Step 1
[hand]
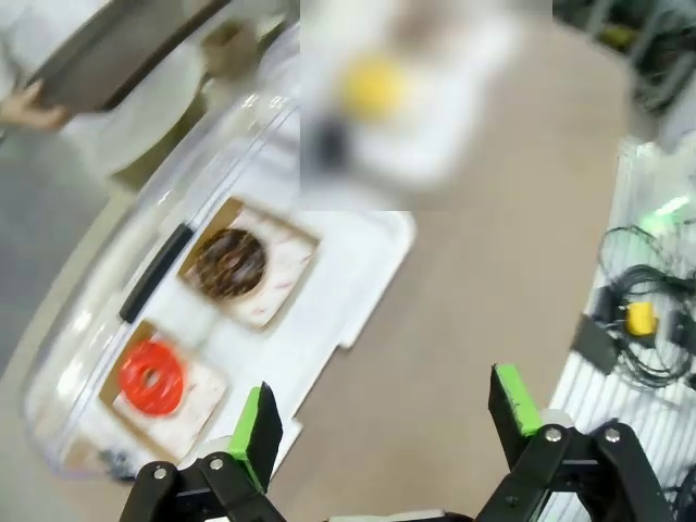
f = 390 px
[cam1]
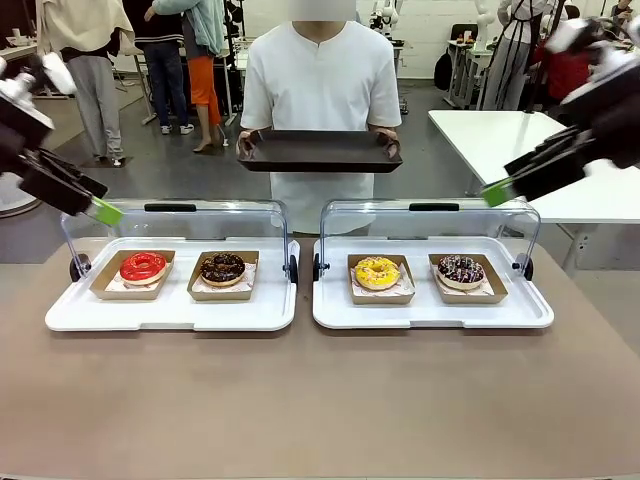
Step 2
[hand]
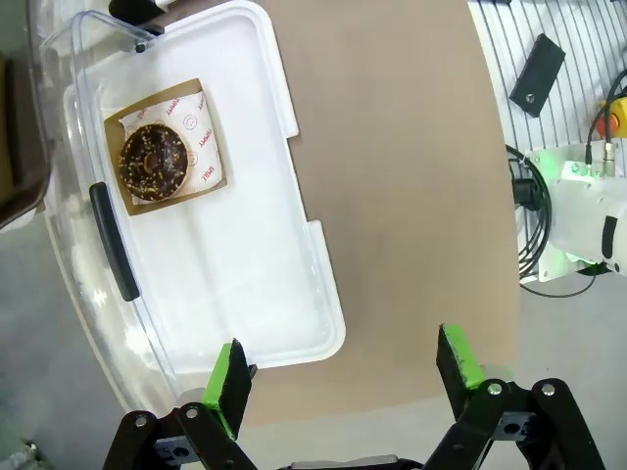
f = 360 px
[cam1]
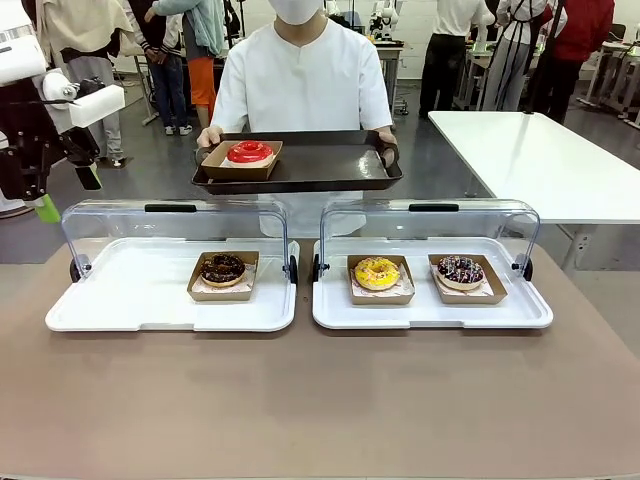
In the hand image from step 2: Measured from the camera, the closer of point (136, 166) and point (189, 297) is point (136, 166).
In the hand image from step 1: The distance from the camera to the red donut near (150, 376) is 41 centimeters.
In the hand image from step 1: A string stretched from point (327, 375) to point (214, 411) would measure 14 centimeters.
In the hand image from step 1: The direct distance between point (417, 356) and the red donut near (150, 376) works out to 32 centimeters.
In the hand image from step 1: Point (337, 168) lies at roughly 52 centimeters from the camera.
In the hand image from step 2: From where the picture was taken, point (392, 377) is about 47 centimeters away.
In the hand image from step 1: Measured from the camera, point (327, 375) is 44 centimeters away.
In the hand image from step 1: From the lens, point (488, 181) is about 52 centimeters away.
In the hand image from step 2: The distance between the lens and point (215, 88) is 39 centimeters.
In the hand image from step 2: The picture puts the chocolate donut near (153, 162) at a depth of 39 centimeters.
